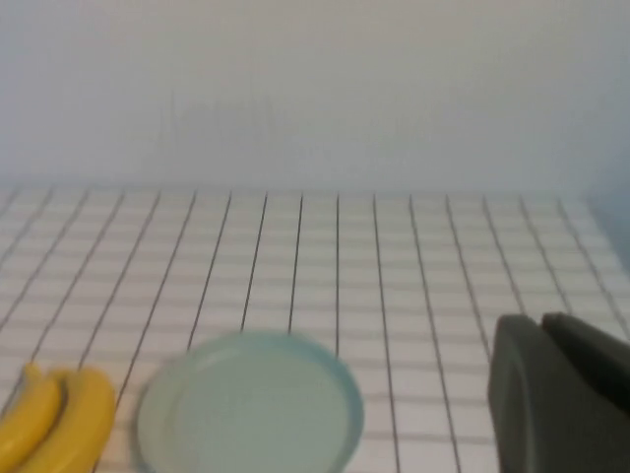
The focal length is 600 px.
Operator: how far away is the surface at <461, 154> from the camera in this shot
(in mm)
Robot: 749
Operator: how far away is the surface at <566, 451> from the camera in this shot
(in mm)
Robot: 63
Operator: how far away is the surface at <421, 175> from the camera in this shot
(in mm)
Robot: 772
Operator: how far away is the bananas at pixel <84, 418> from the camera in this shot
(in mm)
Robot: 468
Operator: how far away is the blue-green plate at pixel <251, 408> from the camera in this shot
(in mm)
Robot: 513
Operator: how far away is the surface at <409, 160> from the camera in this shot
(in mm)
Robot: 757
